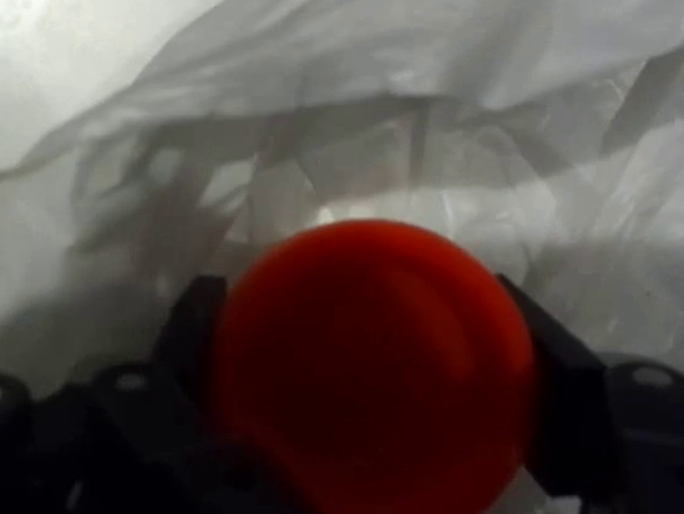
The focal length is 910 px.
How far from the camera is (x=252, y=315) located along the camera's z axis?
146 mm

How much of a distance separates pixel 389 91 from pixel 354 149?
1.4 cm

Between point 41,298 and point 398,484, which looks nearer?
point 398,484

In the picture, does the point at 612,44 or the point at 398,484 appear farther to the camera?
the point at 612,44

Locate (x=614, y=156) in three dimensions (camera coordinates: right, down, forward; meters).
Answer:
(0.053, -0.020, 0.194)

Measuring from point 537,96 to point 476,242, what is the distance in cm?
3.1

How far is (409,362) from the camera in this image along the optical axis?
0.148 m

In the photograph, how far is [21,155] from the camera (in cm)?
18.7

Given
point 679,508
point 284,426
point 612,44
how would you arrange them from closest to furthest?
point 679,508
point 284,426
point 612,44

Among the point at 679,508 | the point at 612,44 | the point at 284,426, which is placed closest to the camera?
the point at 679,508

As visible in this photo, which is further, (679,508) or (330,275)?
(330,275)

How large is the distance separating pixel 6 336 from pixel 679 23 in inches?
5.83

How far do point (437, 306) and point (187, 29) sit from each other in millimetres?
82

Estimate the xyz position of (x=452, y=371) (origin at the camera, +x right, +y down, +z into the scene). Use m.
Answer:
(0.016, 0.017, 0.148)

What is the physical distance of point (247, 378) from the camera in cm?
14.5

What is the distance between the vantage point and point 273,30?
187 mm

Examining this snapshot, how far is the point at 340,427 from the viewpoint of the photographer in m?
0.148

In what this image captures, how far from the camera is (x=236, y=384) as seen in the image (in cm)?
14.4

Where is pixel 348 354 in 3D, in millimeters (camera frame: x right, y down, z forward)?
(1, 15, 148)

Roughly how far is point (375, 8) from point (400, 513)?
0.323 feet

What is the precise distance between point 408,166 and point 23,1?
0.088 m

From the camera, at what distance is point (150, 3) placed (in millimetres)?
186

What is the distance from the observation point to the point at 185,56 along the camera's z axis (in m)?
0.187
